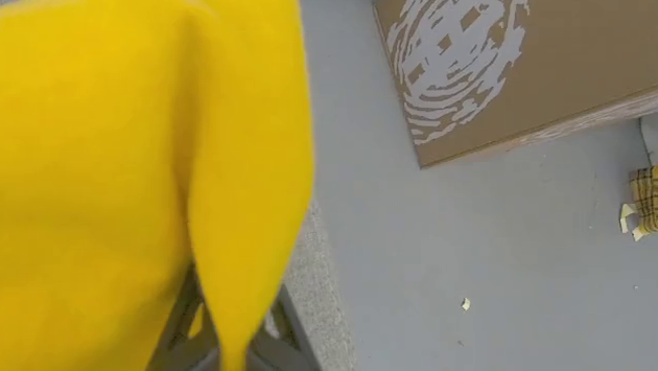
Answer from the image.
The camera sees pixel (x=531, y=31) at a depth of 57cm.
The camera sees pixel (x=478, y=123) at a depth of 63cm.
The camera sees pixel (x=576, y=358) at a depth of 80cm.
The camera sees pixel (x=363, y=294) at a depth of 62cm.
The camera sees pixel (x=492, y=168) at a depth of 79cm.
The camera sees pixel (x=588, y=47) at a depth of 53cm.
